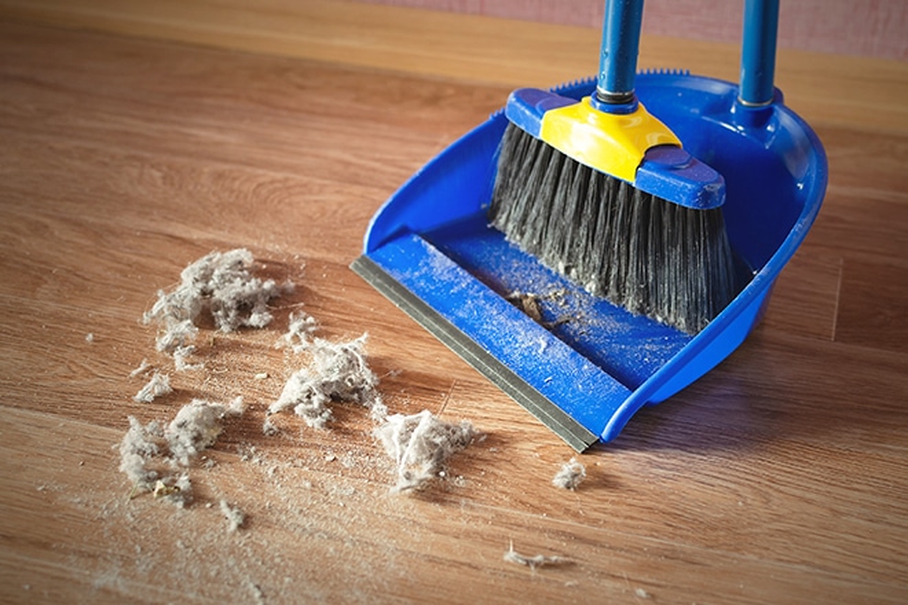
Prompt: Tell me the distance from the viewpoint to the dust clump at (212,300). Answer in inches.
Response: around 46.2 in

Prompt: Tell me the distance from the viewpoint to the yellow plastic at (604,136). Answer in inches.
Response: around 42.5 in

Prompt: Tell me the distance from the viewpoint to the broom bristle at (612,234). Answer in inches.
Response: around 44.9 in

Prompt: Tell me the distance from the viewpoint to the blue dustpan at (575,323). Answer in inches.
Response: around 45.1 in

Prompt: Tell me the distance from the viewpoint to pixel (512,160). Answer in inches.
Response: around 47.0 in

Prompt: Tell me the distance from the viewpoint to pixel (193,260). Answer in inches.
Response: around 48.8 in

